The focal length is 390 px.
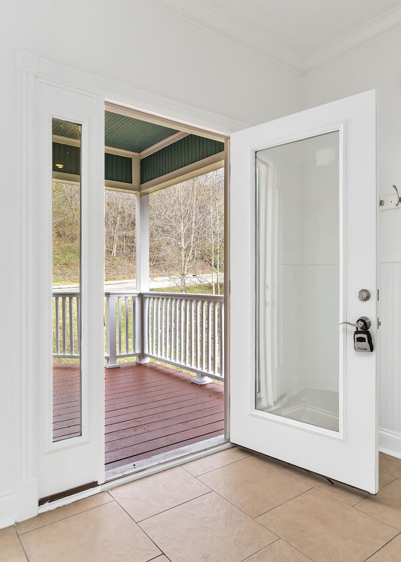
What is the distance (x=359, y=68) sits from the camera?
2771 millimetres

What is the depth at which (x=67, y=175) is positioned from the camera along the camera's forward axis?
2012 mm

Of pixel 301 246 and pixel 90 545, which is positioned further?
pixel 301 246

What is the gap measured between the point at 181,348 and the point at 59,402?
2781 mm

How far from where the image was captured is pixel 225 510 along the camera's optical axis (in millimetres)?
1894

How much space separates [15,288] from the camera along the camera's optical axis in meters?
1.83

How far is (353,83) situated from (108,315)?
12.4ft

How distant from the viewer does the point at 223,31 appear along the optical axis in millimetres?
2535

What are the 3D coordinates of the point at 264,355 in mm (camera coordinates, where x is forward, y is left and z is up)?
(2545, -421, -490)

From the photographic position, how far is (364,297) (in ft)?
6.66

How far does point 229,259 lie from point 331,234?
2.40 ft

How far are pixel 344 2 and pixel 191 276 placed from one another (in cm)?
439

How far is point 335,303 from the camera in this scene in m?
2.22

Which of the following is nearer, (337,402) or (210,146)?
(337,402)

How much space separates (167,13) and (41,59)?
88 centimetres

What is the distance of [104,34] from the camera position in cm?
208

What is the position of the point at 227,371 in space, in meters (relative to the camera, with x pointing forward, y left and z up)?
(2.70, -0.19, -0.63)

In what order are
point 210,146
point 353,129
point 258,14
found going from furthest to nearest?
point 210,146 > point 258,14 > point 353,129

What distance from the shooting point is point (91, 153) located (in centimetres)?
207

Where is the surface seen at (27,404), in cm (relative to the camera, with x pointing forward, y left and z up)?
(185, 82, -59)

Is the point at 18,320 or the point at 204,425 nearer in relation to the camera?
the point at 18,320

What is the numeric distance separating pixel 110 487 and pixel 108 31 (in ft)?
8.08

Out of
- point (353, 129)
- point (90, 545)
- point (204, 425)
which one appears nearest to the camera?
point (90, 545)
